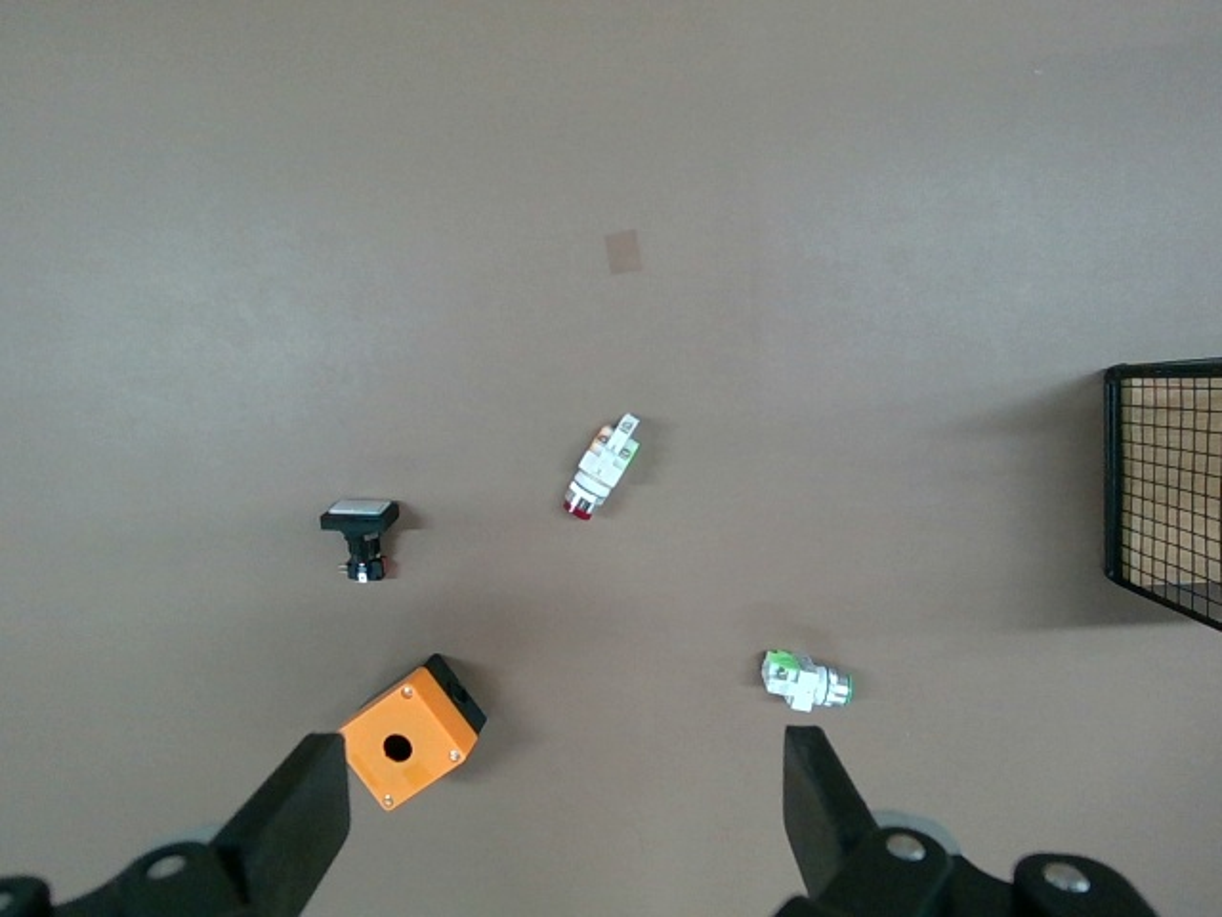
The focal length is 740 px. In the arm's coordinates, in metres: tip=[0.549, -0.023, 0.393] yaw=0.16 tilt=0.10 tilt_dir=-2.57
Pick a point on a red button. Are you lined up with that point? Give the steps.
Red button: at (604, 465)
Spot straight below the gripper: (652, 480)
Gap right in the image: about -0.034 m
Gap up in the image: about 0.016 m
Image right, in the arm's axes = (cos(yaw), sin(yaw)) = (cos(0.16), sin(0.16)) = (0.987, 0.159)
Image up, in the arm's axes = (-sin(yaw), cos(yaw)) = (-0.159, 0.987)
Move = gap right * image right + gap up * image up = -0.034 * (0.987, 0.159) + 0.016 * (-0.159, 0.987) = (-0.036, 0.010) m
Target = tip + move = (0.549, -0.023) + (-0.036, 0.010) = (0.513, -0.013) m
Length of the move = sqrt((-0.036)^2 + 0.010^2) = 0.037 m
Lined up (within 0.02 m)? 0.037 >= 0.02, so no
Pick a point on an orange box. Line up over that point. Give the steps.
Orange box: at (411, 732)
Spot straight below the gripper: (652, 480)
Gap right in the image: about -0.173 m
Gap up in the image: about -0.175 m
Image right, in the arm's axes = (cos(yaw), sin(yaw)) = (cos(0.16), sin(0.16)) = (0.987, 0.159)
Image up, in the arm's axes = (-sin(yaw), cos(yaw)) = (-0.159, 0.987)
Move = gap right * image right + gap up * image up = -0.173 * (0.987, 0.159) + (-0.175) * (-0.159, 0.987) = (-0.143, -0.200) m
Target = tip + move = (0.549, -0.023) + (-0.143, -0.200) = (0.406, -0.223) m
Length of the move = sqrt((-0.143)^2 + (-0.200)^2) = 0.246 m
Lined up before moving (within 0.02 m)? 0.246 >= 0.02, so no
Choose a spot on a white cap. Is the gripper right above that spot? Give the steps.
White cap: at (358, 535)
Spot straight below the gripper: (652, 480)
Gap right in the image: about -0.222 m
Gap up in the image: about -0.037 m
Image right, in the arm's axes = (cos(yaw), sin(yaw)) = (cos(0.16), sin(0.16)) = (0.987, 0.159)
Image up, in the arm's axes = (-sin(yaw), cos(yaw)) = (-0.159, 0.987)
Move = gap right * image right + gap up * image up = -0.222 * (0.987, 0.159) + (-0.037) * (-0.159, 0.987) = (-0.213, -0.072) m
Target = tip + move = (0.549, -0.023) + (-0.213, -0.072) = (0.336, -0.095) m
Length of the move = sqrt((-0.213)^2 + (-0.072)^2) = 0.225 m
Lined up (within 0.02 m)? 0.225 >= 0.02, so no
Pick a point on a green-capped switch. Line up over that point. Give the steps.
Green-capped switch: at (806, 681)
Spot straight below the gripper: (652, 480)
Gap right in the image: about 0.114 m
Gap up in the image: about -0.144 m
Image right, in the arm's axes = (cos(yaw), sin(yaw)) = (cos(0.16), sin(0.16)) = (0.987, 0.159)
Image up, in the arm's axes = (-sin(yaw), cos(yaw)) = (-0.159, 0.987)
Move = gap right * image right + gap up * image up = 0.114 * (0.987, 0.159) + (-0.144) * (-0.159, 0.987) = (0.135, -0.124) m
Target = tip + move = (0.549, -0.023) + (0.135, -0.124) = (0.684, -0.147) m
Length of the move = sqrt(0.135^2 + (-0.124)^2) = 0.183 m
Lined up before moving (within 0.02 m)? 0.183 >= 0.02, so no
